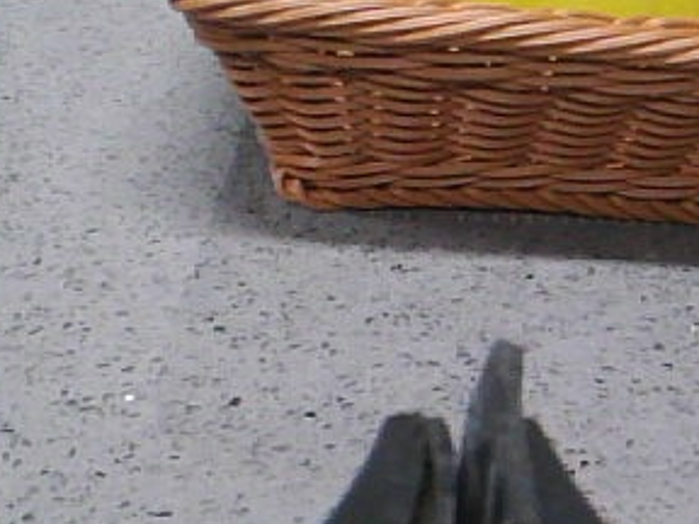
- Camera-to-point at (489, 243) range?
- 30.8 centimetres
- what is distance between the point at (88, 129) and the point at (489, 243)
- 13.0 centimetres
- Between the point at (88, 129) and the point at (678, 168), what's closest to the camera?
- The point at (678, 168)
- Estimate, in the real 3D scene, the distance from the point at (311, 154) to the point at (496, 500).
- 22.0 centimetres
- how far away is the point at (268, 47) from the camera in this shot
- 27.4 centimetres
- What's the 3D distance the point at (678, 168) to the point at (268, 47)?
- 10.9 centimetres
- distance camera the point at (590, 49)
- 26.2 centimetres
